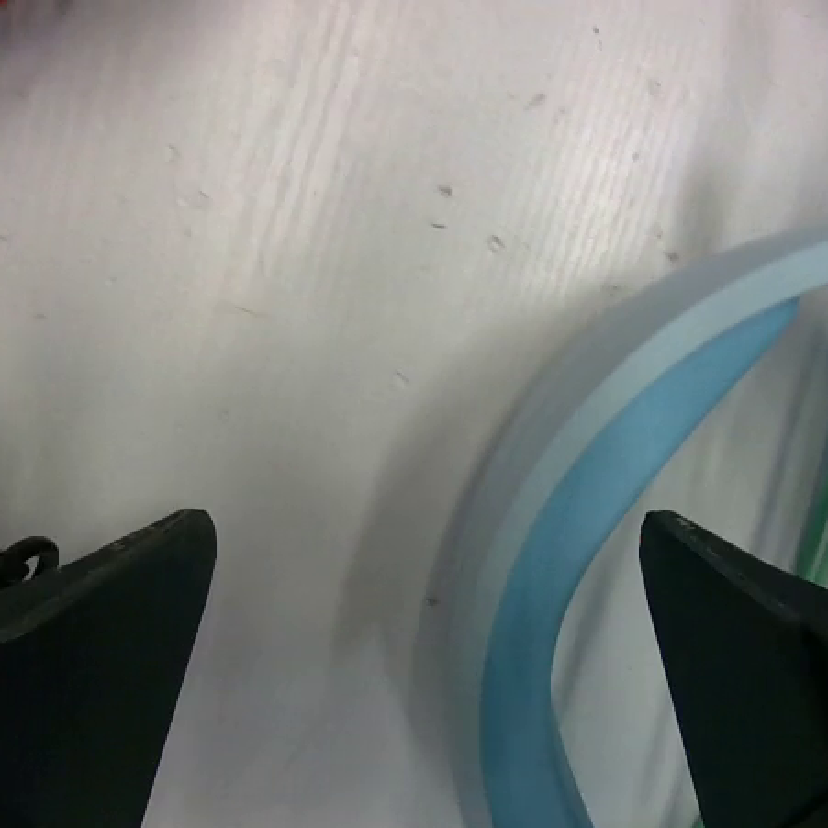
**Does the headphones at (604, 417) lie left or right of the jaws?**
right

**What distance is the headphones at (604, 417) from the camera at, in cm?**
12.2

